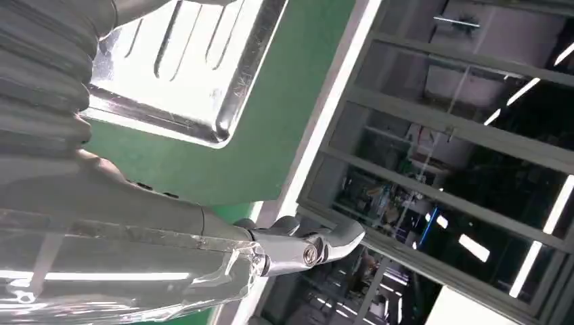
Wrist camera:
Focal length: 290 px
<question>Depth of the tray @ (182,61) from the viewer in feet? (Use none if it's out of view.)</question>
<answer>0.8 feet.</answer>
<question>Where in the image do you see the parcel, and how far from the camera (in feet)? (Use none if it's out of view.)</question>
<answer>none</answer>
